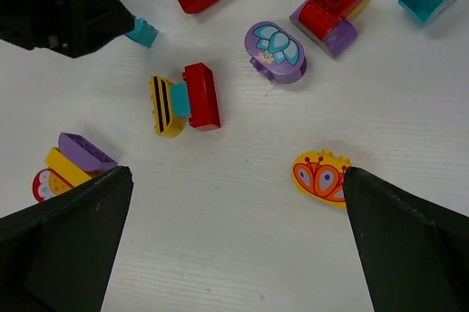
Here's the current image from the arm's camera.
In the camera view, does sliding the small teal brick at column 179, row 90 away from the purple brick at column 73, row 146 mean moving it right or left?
right
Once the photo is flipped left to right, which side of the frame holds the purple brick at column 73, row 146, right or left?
right
